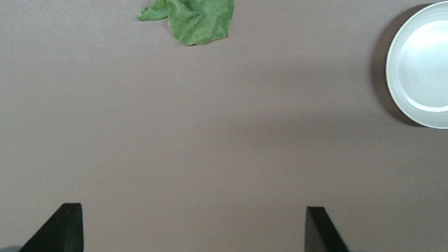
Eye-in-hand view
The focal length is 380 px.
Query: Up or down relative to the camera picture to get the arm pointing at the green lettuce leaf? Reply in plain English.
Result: Up, in the image.
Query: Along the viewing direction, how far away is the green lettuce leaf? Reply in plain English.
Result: It's roughly 0.57m from the lens.
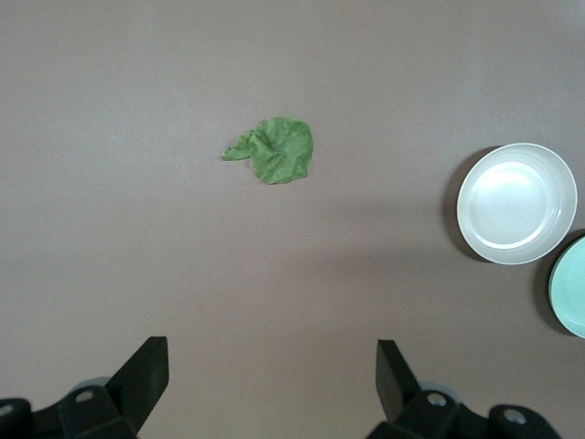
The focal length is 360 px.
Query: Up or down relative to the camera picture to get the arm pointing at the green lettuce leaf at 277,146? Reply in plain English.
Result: Up, in the image.
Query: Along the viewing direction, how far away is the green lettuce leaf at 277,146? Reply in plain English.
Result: It's roughly 0.56m from the lens.
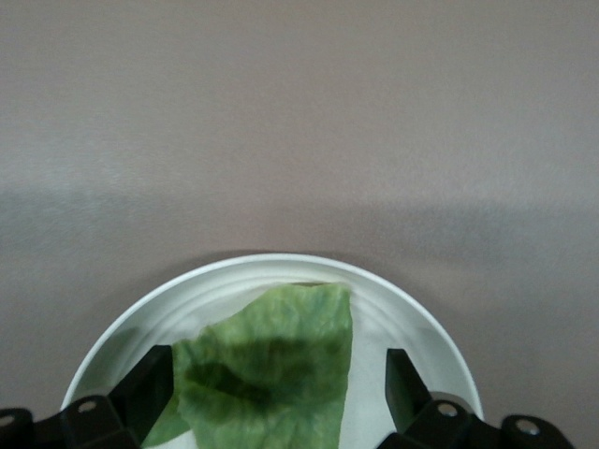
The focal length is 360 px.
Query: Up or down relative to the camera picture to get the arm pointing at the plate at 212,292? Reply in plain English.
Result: Up, in the image.
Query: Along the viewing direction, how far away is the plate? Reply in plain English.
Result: It's roughly 0.17m from the lens.
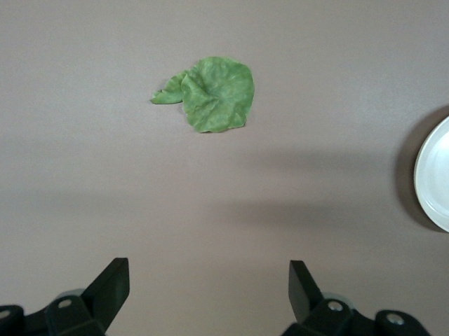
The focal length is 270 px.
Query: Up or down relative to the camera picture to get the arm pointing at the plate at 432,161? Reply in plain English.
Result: Up, in the image.
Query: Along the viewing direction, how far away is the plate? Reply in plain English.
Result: It's roughly 0.39m from the lens.
